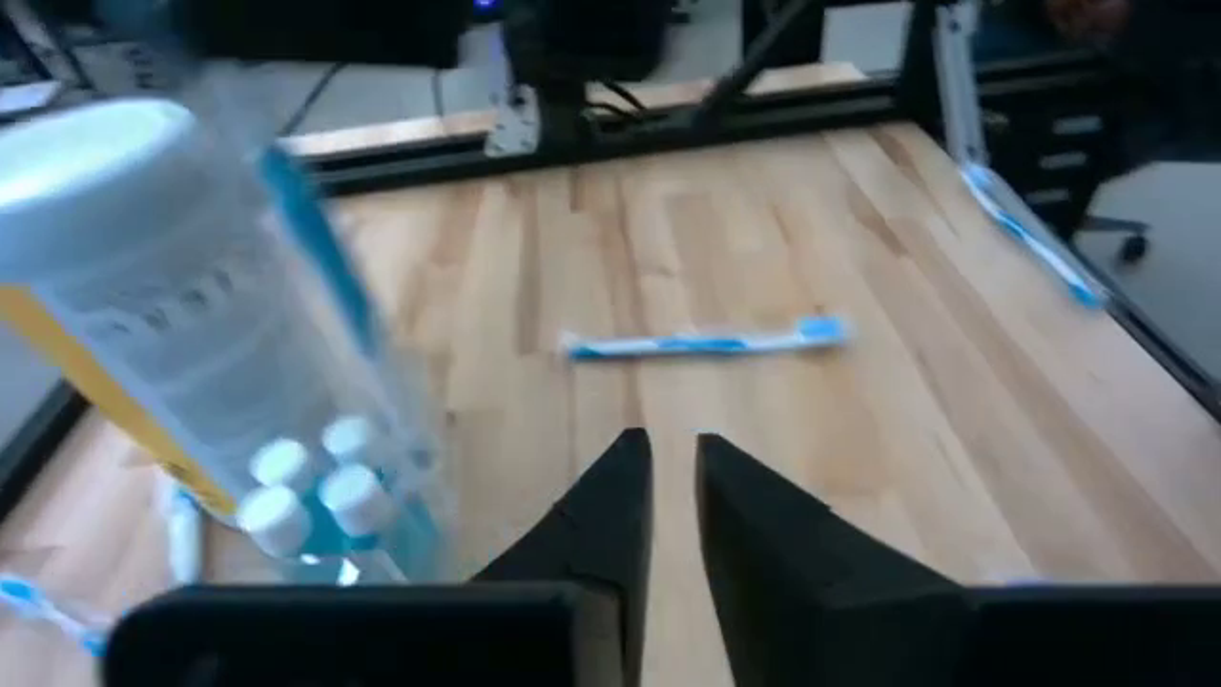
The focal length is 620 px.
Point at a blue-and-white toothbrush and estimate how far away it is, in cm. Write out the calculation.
Pixel: (821, 333)
Endpoints: (566, 352), (849, 330)
Span in the image = √((849 − 566)² + (352 − 330)²) = 284 px
Actual span ≈ 19.4 cm
Depth = focal length × actual span ÷ span in the image = 620 × 19.4 ÷ 284 = 42.4 cm
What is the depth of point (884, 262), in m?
0.471
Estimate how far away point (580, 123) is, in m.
0.643
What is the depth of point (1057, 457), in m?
0.333
